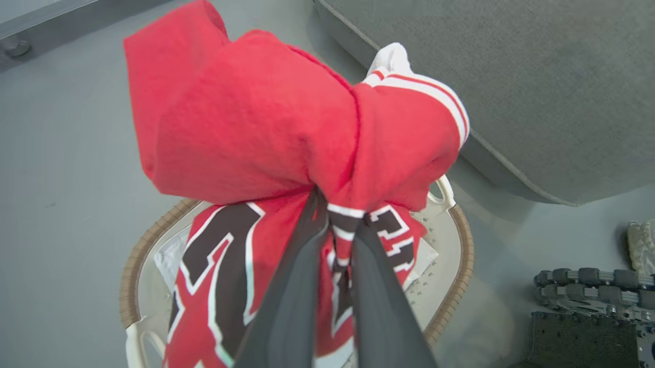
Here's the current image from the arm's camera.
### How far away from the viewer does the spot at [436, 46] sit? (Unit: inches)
12.1

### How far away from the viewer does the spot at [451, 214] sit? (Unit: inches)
10.1

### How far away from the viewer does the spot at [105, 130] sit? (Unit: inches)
14.0

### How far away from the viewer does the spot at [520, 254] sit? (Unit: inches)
16.1

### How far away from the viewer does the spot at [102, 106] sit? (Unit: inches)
14.5

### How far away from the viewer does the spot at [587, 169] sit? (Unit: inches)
10.7

